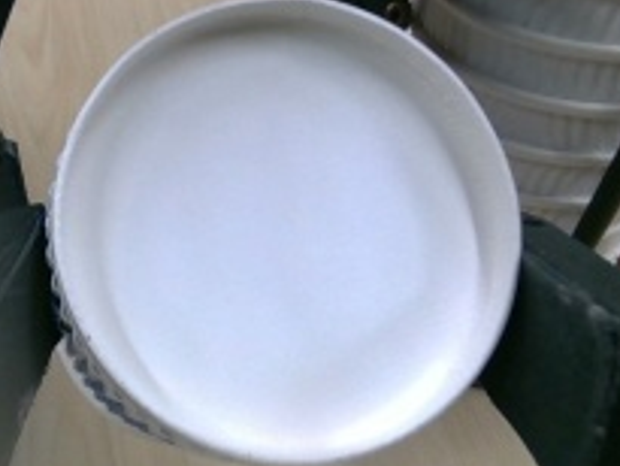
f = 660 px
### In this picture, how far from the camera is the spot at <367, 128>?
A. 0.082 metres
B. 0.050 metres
A

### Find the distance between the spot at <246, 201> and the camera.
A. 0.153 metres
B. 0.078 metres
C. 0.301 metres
B

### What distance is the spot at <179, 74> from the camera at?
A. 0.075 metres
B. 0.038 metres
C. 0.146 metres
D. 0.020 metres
A

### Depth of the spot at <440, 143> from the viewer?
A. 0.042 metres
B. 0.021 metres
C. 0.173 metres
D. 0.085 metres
D

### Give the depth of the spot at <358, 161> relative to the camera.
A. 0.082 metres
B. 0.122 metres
A

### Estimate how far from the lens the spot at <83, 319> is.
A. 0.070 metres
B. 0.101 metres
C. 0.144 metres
A

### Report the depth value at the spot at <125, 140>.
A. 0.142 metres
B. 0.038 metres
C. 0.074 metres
C

